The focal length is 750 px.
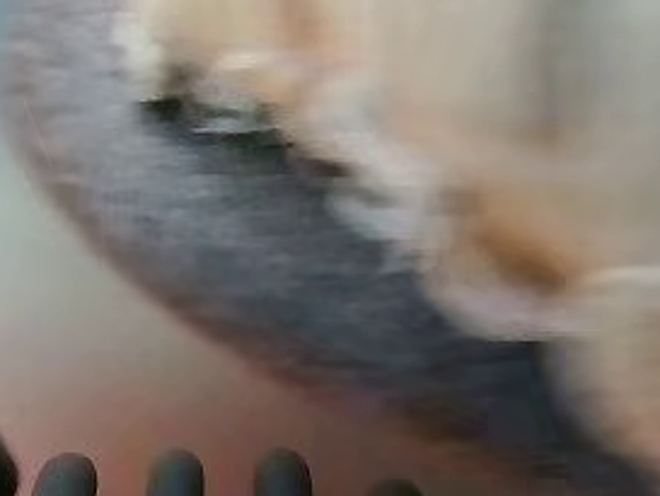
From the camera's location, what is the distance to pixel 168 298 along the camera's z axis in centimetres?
23.6

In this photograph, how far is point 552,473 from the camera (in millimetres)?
169

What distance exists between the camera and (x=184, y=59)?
0.286 metres

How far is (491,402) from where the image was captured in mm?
184

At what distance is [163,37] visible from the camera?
0.298 meters
